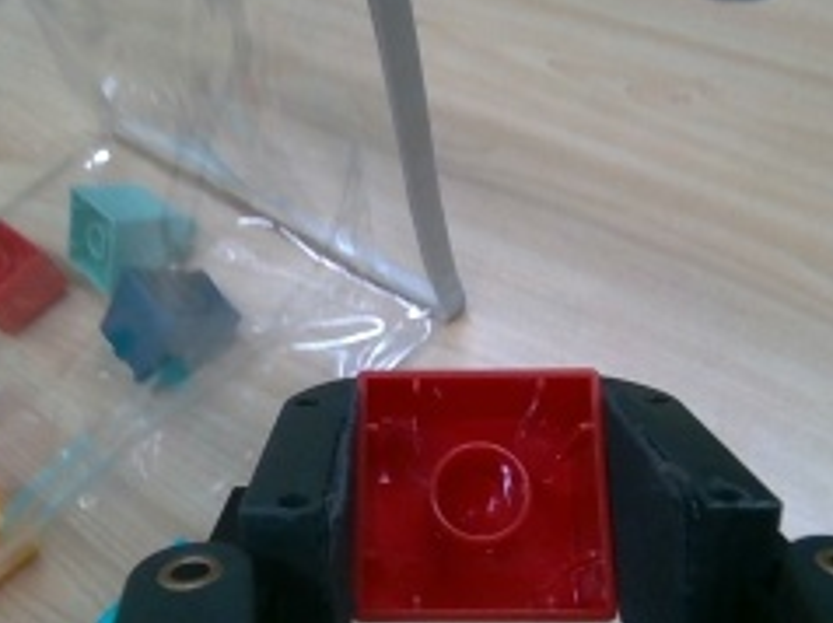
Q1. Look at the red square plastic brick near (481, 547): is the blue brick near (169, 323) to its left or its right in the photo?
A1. Left

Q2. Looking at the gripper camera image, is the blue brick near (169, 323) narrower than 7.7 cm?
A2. Yes

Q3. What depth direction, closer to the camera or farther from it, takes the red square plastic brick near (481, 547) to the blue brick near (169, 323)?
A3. Farther

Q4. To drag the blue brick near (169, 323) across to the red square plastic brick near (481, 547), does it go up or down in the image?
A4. Down

